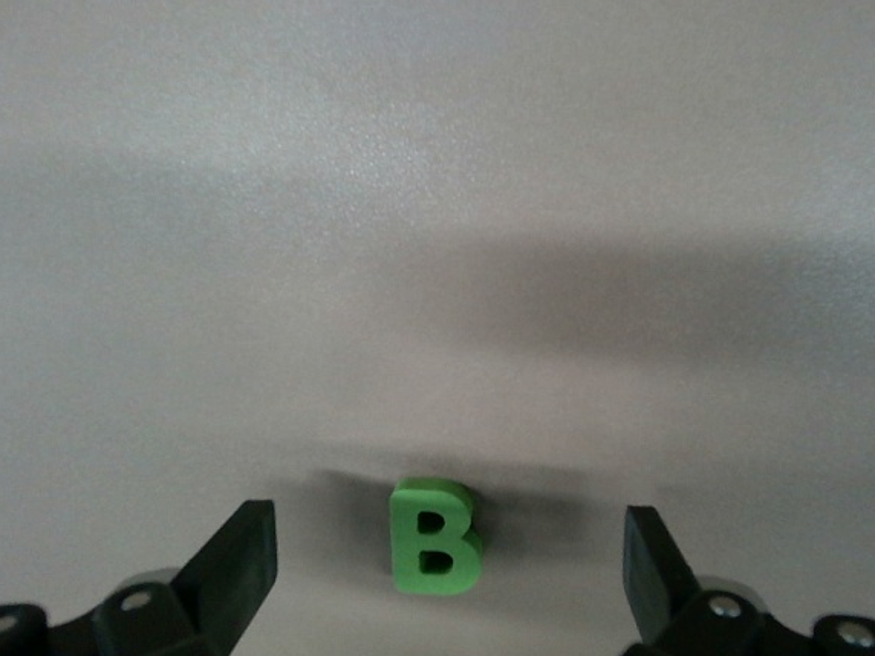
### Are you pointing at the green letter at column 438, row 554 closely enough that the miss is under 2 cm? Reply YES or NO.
YES

